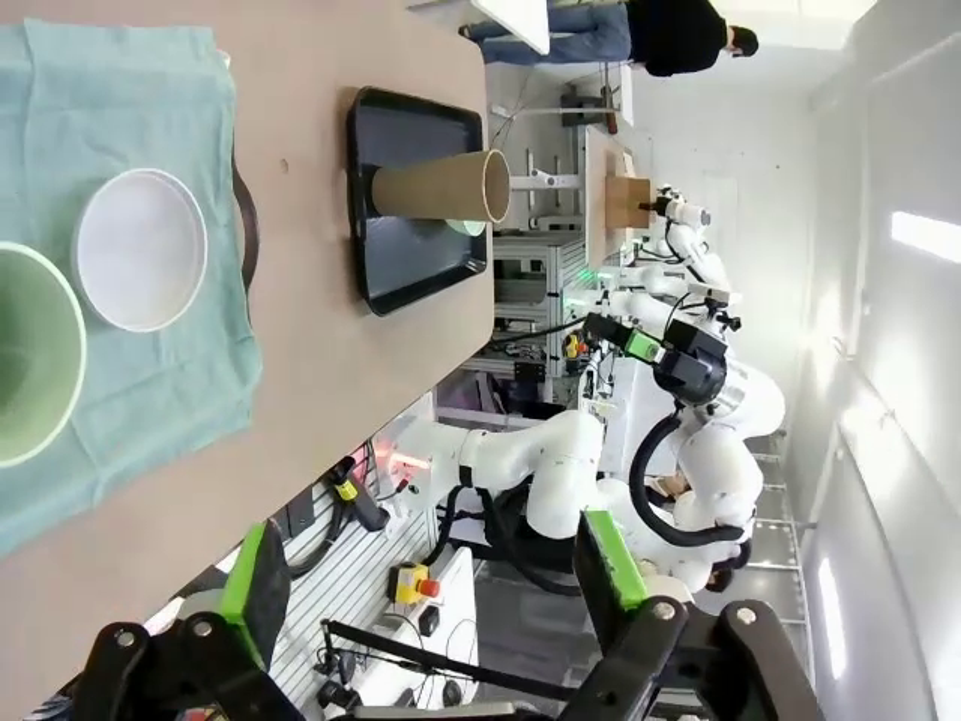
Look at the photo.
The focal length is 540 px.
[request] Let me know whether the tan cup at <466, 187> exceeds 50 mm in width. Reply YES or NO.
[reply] YES.
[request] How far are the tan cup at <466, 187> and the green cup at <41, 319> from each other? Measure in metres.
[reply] 0.474 m.
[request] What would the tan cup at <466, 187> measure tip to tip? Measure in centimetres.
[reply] 17.1 cm.
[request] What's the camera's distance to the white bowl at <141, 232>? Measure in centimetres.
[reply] 35.0 cm.
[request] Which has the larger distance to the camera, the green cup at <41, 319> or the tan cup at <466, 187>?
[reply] The tan cup.
